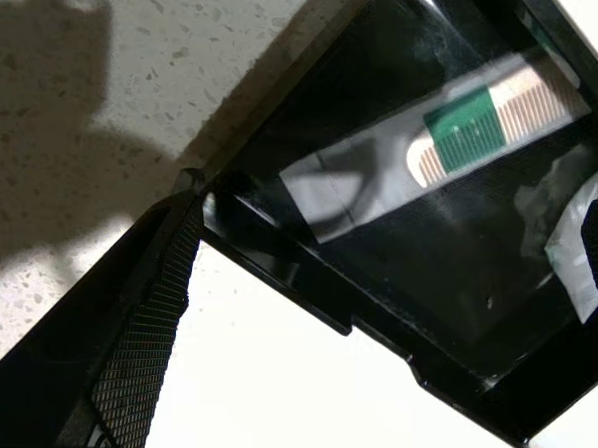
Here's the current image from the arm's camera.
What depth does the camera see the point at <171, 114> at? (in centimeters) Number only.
21.8
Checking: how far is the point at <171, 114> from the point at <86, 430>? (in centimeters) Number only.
15.9
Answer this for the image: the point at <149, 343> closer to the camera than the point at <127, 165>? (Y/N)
Y
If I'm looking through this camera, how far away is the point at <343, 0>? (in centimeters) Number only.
20.7
